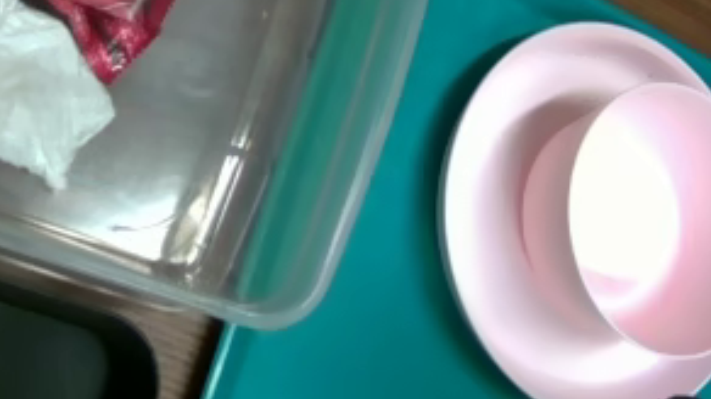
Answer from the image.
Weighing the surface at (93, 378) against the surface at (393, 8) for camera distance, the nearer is the surface at (393, 8).
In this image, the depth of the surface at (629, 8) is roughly 43 cm.
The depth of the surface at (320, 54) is 32 cm.
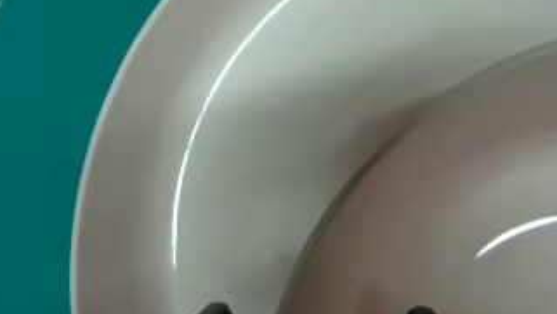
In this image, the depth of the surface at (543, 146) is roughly 12 cm.
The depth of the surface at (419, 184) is 12 cm.
